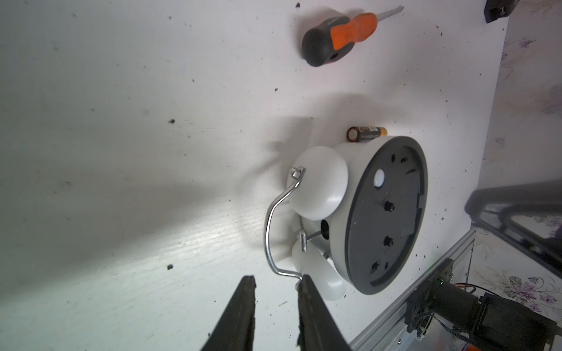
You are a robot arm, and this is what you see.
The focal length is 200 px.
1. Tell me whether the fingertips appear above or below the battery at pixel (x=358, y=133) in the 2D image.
Below.
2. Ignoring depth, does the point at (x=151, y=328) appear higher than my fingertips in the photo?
No.
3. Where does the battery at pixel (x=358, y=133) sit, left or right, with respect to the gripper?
Right.
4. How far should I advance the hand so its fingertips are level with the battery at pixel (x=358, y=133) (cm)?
Approx. 11.7 centimetres.
